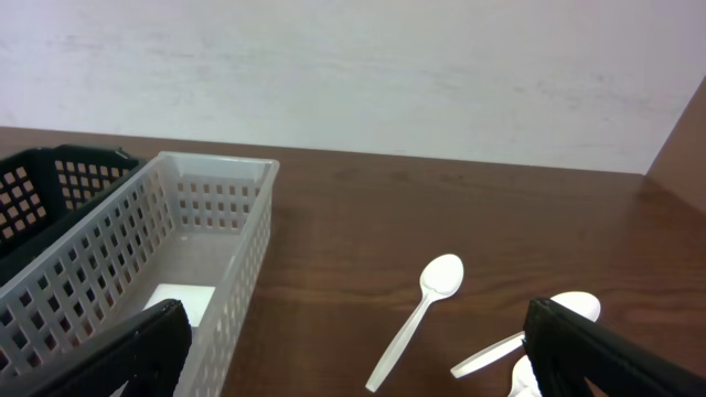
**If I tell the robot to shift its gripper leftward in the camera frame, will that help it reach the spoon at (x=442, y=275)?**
no

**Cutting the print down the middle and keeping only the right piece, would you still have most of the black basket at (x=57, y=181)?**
no

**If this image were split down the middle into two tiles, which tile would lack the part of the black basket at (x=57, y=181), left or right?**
right

